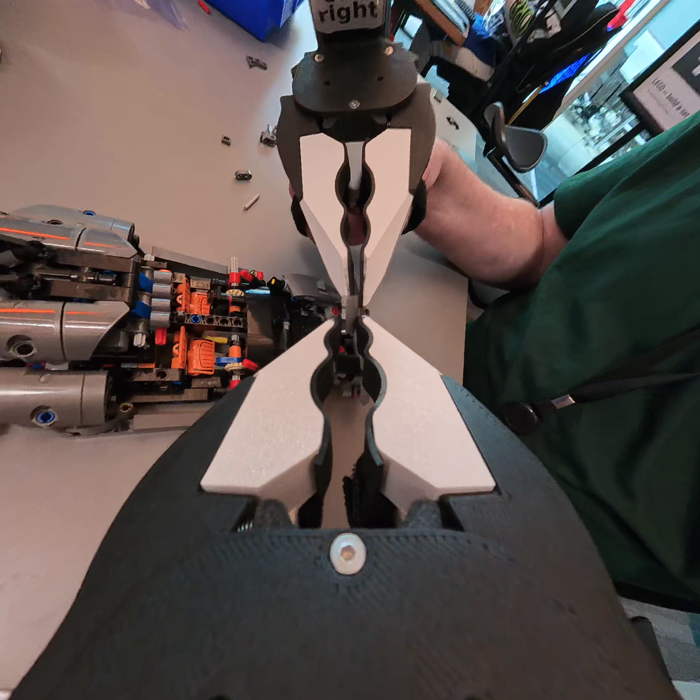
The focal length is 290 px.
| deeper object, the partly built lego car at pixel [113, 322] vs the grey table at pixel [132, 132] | grey table |
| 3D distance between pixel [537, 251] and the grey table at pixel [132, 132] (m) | 0.42 |
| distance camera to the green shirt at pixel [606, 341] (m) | 0.25 |
